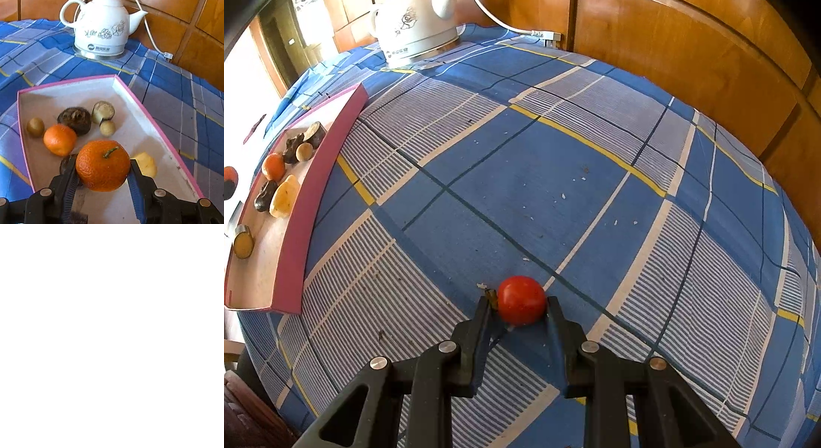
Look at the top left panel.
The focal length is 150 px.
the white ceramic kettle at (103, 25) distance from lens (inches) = 13.2
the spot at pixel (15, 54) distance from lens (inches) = 12.9
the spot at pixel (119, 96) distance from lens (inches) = 11.8
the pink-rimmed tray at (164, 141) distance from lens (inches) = 8.7
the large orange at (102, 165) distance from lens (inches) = 3.8
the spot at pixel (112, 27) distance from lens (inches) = 13.4
